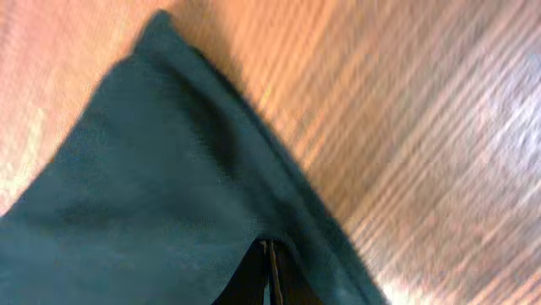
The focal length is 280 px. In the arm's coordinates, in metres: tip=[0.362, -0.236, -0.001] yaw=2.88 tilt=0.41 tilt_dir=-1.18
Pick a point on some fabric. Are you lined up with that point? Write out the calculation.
Fabric: at (128, 195)
Spot straight below the gripper: (273, 241)
Offset right in the picture: about -0.068 m
Offset up in the picture: about 0.013 m
Picture right, in the arm's axes = (cos(yaw), sin(yaw)) = (cos(2.88), sin(2.88)) = (-0.966, 0.259)
Picture up, in the arm's axes = (-sin(yaw), cos(yaw)) = (-0.259, -0.966)
Move = offset right * picture right + offset up * picture up = -0.068 * (-0.966, 0.259) + 0.013 * (-0.259, -0.966) = (0.062, -0.030) m
New position = tip + move = (0.362, -0.236) + (0.062, -0.030) = (0.424, -0.266) m
Length of the move = sqrt(0.062^2 + (-0.030)^2) = 0.069 m
Lined up (within 0.02 m)? 0.069 >= 0.02, so no
